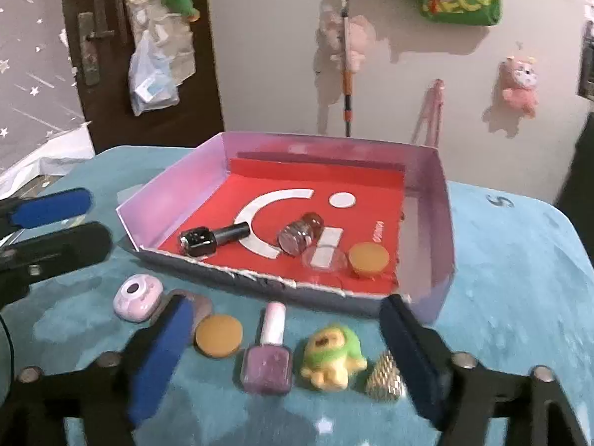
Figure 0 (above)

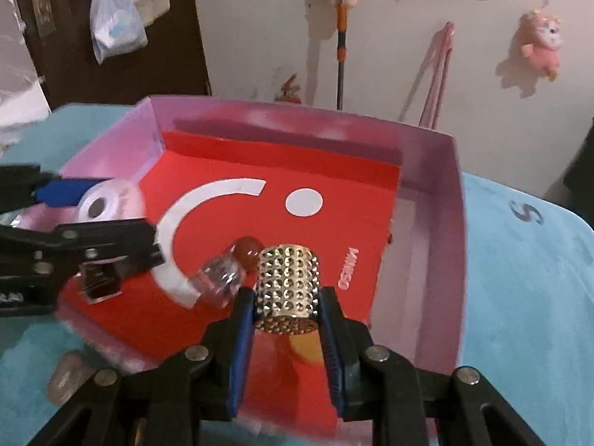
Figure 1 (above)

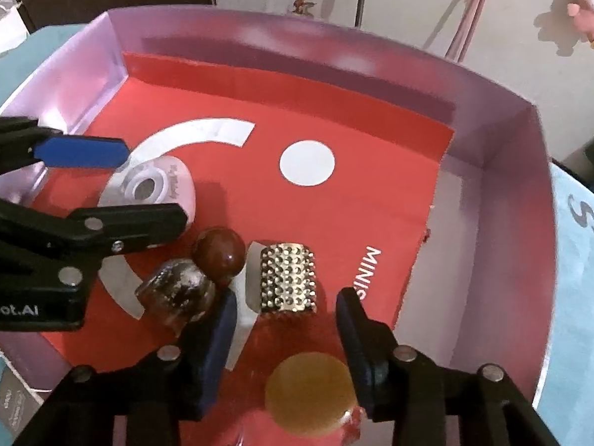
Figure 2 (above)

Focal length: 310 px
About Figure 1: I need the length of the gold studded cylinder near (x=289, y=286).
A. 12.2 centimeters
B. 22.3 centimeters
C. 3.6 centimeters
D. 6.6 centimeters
C. 3.6 centimeters
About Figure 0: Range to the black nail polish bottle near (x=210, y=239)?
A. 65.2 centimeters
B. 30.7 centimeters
B. 30.7 centimeters
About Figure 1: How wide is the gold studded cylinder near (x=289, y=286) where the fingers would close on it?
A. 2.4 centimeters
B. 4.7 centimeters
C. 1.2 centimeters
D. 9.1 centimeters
A. 2.4 centimeters
